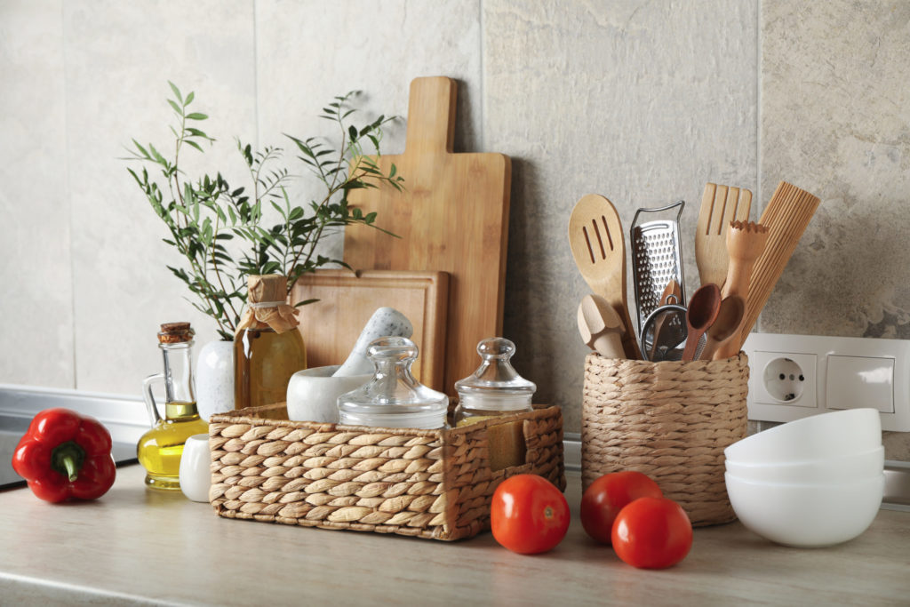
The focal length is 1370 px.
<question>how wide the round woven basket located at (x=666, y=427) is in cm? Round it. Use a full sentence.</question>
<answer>The width of the round woven basket located at (x=666, y=427) is 13 centimetres.</answer>
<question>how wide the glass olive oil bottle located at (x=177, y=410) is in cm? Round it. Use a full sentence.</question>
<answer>The width of the glass olive oil bottle located at (x=177, y=410) is 7 centimetres.</answer>
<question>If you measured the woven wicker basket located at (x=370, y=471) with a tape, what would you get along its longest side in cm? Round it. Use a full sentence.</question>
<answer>The estimated length of the woven wicker basket located at (x=370, y=471) is 30 centimetres.</answer>
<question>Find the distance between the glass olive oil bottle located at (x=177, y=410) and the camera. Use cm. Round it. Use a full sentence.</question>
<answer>The glass olive oil bottle located at (x=177, y=410) is at a depth of 141 centimetres.</answer>
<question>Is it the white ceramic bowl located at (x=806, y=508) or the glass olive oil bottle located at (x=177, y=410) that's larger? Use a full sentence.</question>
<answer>Setting the white ceramic bowl located at (x=806, y=508) against the glass olive oil bottle located at (x=177, y=410), the bigger one is the glass olive oil bottle.</answer>
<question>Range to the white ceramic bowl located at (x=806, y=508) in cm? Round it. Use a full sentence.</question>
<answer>The estimated depth of the white ceramic bowl located at (x=806, y=508) from the camera is 113 centimetres.</answer>
